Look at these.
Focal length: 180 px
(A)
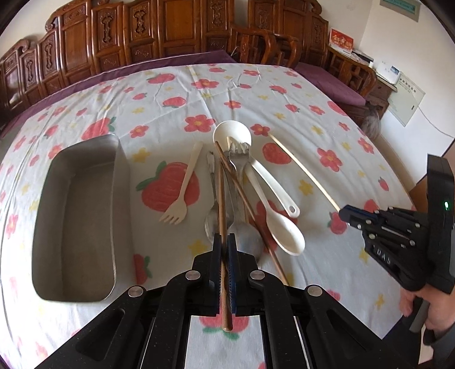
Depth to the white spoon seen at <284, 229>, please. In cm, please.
20.4

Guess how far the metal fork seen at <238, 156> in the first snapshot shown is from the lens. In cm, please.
24.1

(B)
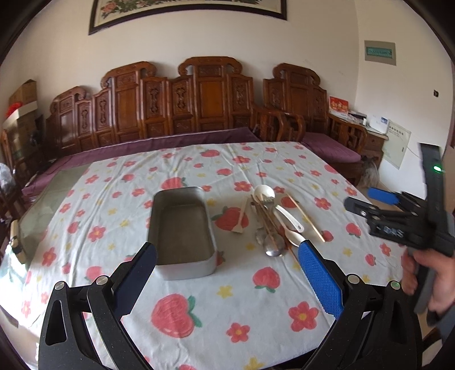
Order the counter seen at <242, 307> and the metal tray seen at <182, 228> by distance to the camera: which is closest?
counter

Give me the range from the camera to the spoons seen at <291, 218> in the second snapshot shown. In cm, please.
37.7

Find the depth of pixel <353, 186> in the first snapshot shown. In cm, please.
26.6

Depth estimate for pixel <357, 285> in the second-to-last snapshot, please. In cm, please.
16.9

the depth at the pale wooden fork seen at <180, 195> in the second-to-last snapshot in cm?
22.0

